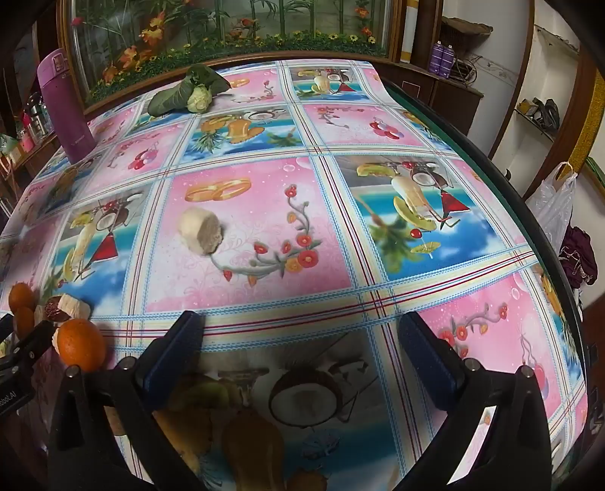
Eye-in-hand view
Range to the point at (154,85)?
I'd estimate 742 mm.
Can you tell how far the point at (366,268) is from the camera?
About 127 mm from the camera.
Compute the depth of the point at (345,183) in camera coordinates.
Roughly 170 mm.
